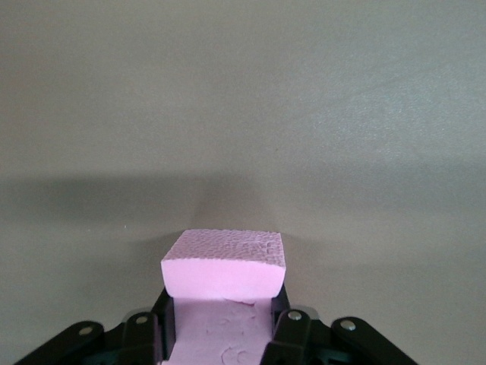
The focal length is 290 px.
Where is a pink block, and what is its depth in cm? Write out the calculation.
Position in the image: (211, 264)
Edges: (161, 262), (285, 267)
Span in the image = √((285 - 161)² + (267 - 262)²) = 124 px
Actual span ≈ 5.5 cm
Distance = focal length × actual span / span in the image = 290 × 5.5 / 124 = 12.9 cm
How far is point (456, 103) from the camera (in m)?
0.176
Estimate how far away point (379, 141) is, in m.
0.180
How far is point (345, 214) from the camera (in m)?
0.185
